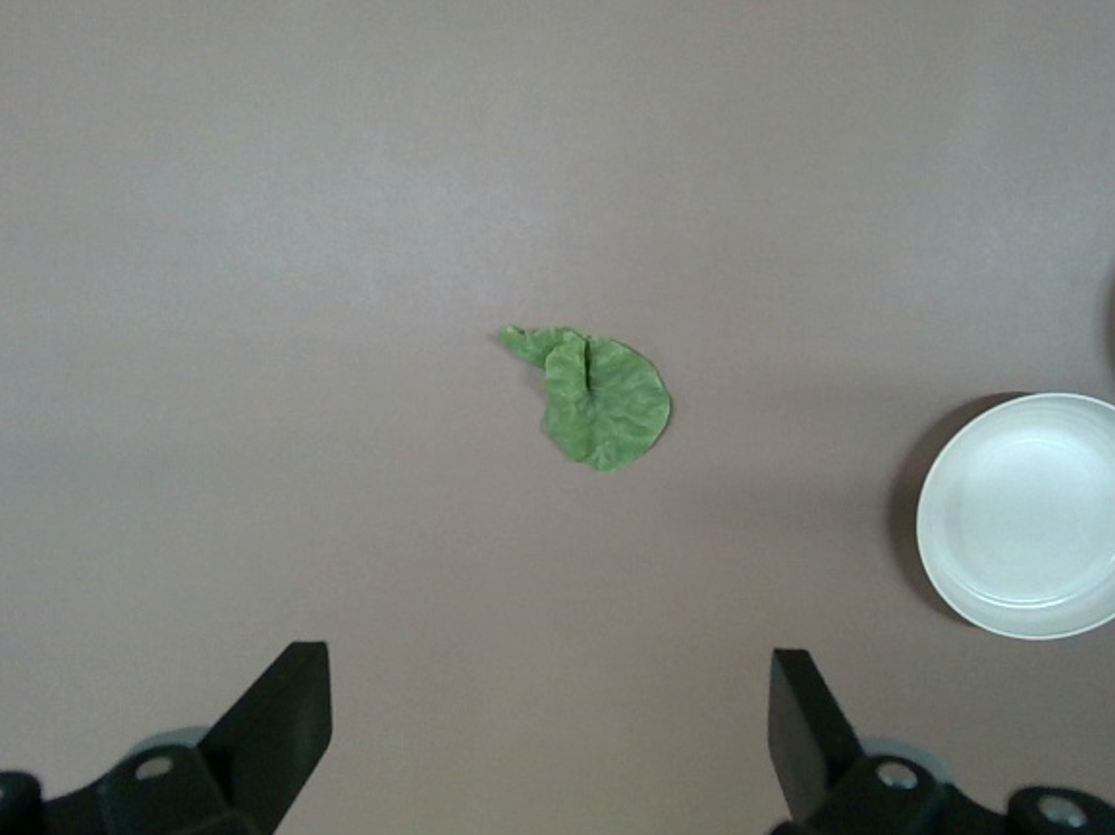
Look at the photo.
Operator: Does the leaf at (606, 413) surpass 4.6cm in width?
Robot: Yes.
